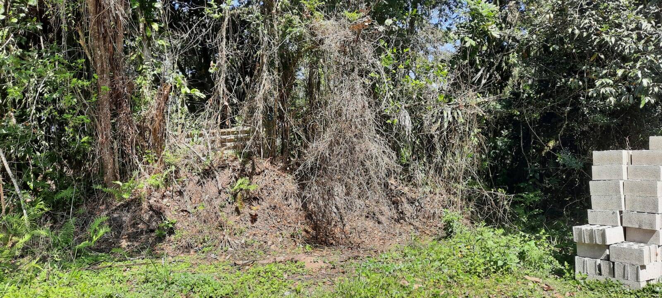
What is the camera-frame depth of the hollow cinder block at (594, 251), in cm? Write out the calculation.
Opposite edges: (576, 250), (609, 252)
True span across the view ≈ 33.2 cm
Span in the image = sqrt((609 - 576)^2 + (252 - 250)^2) = 33 px
Focal length ≈ 420 px
Depth = focal length * true span / span in the image = 420 * 33.2 / 33 = 422.5 cm
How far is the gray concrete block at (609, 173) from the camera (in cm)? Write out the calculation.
Opposite edges: (591, 172), (627, 172)
True span across the view ≈ 36.9 cm
Span in the image = 627 - 591 = 36 px
Depth = focal length * true span / span in the image = 420 * 36.9 / 36 = 430.5 cm
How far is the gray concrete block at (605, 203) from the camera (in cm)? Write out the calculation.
Opposite edges: (591, 202), (624, 203)
True span across the view ≈ 34.5 cm
Span in the image = sqrt((624 - 591)^2 + (203 - 202)^2) = 33 px
Depth = focal length * true span / span in the image = 420 * 34.5 / 33 = 439.1 cm
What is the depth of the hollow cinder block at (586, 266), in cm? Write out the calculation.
Opposite edges: (574, 264), (600, 268)
True span across the view ≈ 26.3 cm
Span in the image = sqrt((600 - 574)^2 + (268 - 264)^2) = 26 px
Depth = focal length * true span / span in the image = 420 * 26.3 / 26 = 424.8 cm
